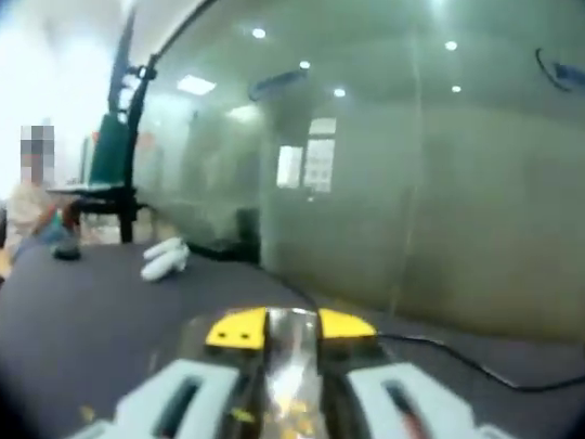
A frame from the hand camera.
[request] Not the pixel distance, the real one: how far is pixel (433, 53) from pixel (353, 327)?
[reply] 507 mm
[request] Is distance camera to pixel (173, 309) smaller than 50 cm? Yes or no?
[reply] yes
